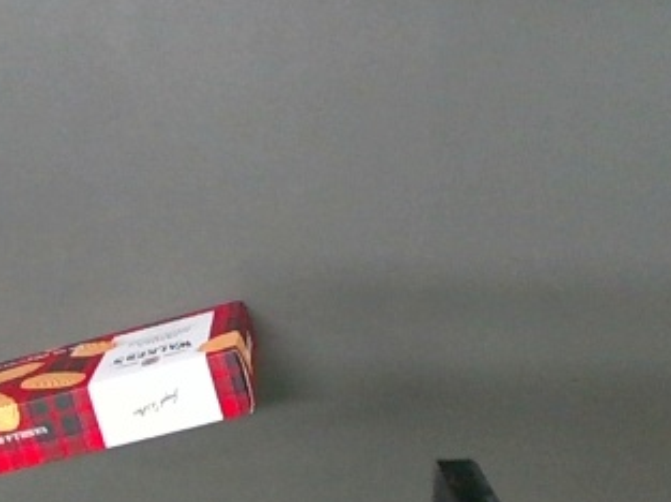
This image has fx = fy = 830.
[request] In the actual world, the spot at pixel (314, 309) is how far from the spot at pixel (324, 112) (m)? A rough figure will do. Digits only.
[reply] 0.13
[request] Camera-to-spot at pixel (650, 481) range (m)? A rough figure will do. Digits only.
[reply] 0.62
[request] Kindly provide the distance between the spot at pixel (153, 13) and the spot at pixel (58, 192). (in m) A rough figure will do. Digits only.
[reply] 0.13
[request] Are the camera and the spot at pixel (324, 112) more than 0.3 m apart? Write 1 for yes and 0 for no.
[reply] 1
